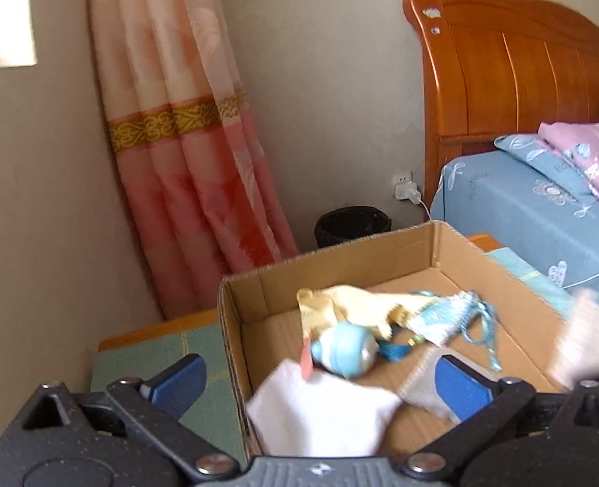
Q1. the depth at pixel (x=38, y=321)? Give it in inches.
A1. roughly 11.3 in

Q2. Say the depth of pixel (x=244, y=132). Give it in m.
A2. roughly 0.804 m

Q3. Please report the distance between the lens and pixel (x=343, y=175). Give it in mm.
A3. roughly 1261 mm

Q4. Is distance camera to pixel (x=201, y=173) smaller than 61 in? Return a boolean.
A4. true

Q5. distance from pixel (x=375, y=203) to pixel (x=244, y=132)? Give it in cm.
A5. roughly 69.0 cm

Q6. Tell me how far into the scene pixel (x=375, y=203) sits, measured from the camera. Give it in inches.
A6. roughly 53.0 in

